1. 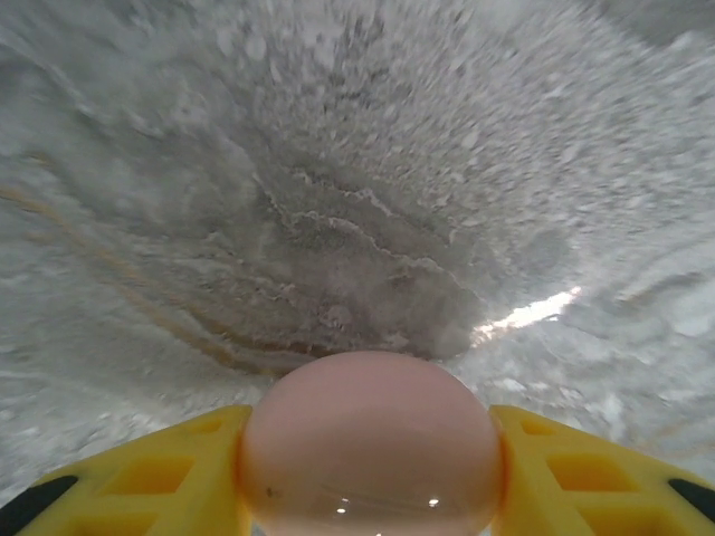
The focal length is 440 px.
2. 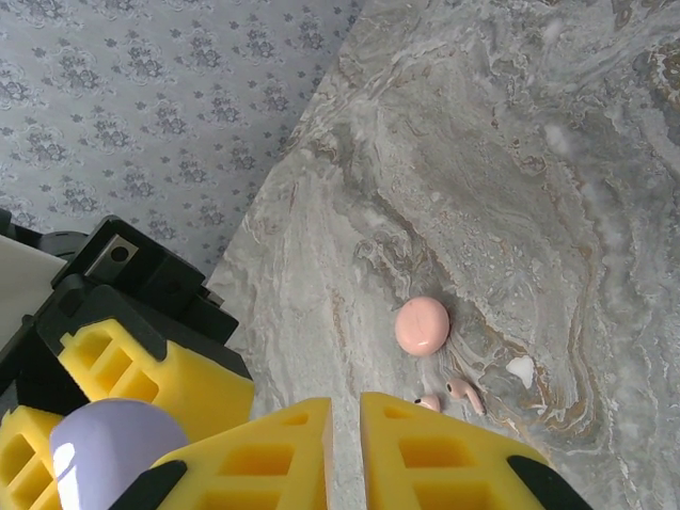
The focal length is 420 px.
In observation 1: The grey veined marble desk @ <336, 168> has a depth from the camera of 0.091 metres.
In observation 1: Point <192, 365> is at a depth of 0.102 metres.
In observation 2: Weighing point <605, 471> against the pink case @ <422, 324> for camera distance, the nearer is point <605, 471>.
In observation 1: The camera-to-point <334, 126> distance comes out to 0.088 metres.
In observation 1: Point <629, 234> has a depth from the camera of 0.102 metres.
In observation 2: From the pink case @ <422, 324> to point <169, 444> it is 0.271 metres.
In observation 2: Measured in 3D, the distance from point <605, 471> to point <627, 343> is 0.074 metres.
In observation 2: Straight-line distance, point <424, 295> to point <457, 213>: 0.078 metres.
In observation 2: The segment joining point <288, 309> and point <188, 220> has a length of 0.319 metres.
